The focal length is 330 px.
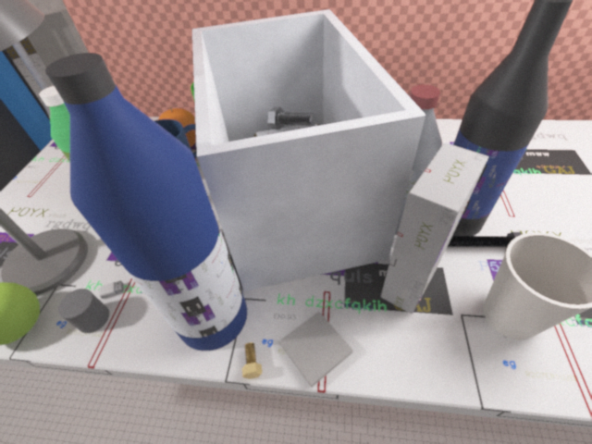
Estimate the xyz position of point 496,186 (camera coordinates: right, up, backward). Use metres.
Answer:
(0.241, 0.043, -0.402)

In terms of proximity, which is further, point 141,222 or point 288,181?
point 288,181

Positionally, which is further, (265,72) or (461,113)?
(461,113)

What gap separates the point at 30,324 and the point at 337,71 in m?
0.509

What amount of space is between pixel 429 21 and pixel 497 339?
2.043 ft

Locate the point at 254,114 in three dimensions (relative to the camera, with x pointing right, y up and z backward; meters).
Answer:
(-0.070, 0.184, -0.572)

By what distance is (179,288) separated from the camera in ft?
0.937

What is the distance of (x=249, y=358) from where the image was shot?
367 millimetres

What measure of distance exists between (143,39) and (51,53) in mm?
1476

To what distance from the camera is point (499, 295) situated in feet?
1.159

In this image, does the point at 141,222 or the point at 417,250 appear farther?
the point at 417,250

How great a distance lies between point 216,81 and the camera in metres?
0.518

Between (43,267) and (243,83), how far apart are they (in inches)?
15.51

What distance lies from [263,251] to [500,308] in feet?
0.868

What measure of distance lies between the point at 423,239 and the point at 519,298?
0.374 feet

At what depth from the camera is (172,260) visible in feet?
0.849

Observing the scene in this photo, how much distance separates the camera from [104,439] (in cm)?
93.8

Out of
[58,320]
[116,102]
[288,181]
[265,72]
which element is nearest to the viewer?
[116,102]

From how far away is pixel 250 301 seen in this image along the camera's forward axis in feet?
1.407

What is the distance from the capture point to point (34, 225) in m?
0.542

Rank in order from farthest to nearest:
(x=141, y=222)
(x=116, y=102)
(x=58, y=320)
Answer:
(x=58, y=320) > (x=141, y=222) > (x=116, y=102)

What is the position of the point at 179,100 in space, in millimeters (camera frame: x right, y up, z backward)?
(-306, 321, -882)

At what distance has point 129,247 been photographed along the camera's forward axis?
23.9cm
